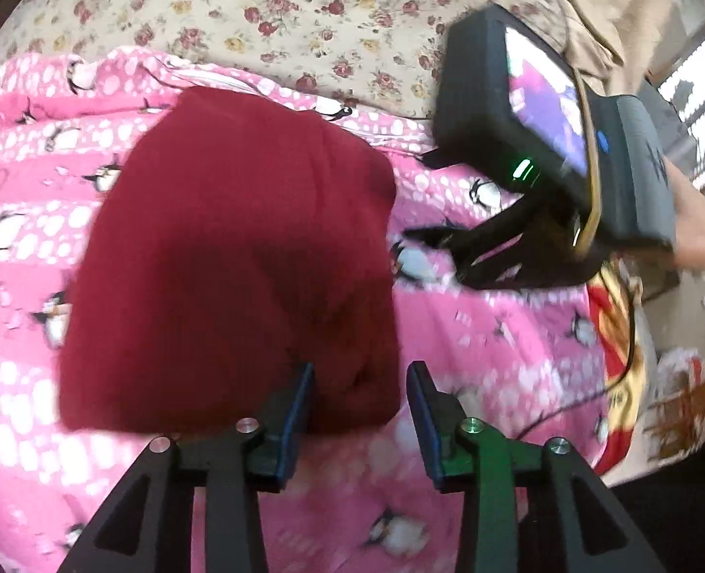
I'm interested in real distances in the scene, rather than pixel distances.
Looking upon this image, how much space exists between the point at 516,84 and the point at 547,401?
291 millimetres

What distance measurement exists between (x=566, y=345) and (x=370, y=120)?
0.379 metres

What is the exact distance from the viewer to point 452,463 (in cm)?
6.7

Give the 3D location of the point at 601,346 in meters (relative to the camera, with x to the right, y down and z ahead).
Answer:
(0.331, 0.078, 0.291)

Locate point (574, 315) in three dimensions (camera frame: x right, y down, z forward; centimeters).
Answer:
(29.2, 3.7, 31.5)

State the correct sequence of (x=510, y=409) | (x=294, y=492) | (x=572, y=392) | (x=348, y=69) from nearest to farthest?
(x=294, y=492) → (x=510, y=409) → (x=572, y=392) → (x=348, y=69)

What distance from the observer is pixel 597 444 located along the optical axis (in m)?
0.250

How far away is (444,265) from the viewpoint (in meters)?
0.282

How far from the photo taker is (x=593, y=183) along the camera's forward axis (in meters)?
0.070

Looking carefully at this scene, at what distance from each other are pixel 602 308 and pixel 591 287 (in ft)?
0.129

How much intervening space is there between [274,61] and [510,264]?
328 mm

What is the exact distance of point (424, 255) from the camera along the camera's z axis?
0.280m

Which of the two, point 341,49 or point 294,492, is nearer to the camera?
point 294,492

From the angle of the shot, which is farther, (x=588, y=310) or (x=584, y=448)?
(x=588, y=310)

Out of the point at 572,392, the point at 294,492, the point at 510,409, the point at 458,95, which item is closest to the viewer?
the point at 458,95

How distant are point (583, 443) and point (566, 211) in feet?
1.079

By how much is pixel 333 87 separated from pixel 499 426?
0.401 meters

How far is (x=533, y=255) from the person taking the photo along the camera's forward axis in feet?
0.385

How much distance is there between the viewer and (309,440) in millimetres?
154

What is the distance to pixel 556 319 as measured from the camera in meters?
0.320

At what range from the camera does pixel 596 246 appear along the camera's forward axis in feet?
0.294

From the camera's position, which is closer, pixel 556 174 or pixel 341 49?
pixel 556 174

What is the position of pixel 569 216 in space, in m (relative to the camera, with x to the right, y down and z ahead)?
(0.081, -0.027, 0.089)
